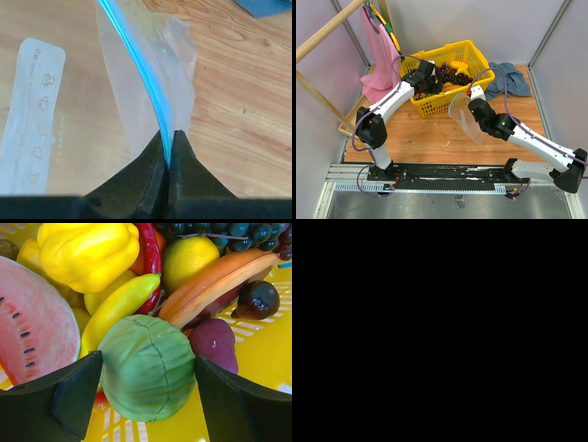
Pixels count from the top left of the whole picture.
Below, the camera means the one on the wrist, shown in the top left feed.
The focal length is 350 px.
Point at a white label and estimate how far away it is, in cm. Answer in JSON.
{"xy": [32, 114], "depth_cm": 32.9}
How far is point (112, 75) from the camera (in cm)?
35.7
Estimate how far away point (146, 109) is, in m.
0.36
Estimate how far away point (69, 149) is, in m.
0.34
